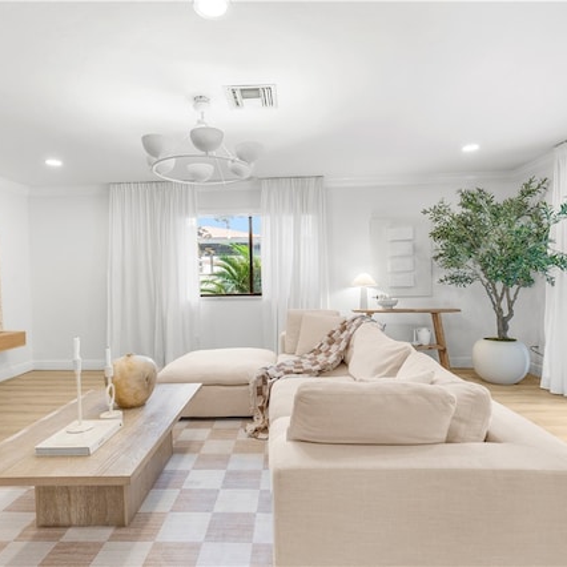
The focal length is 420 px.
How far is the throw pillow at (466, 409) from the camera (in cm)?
152.6
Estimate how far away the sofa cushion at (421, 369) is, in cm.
220.2
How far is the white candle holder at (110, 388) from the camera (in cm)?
234.0
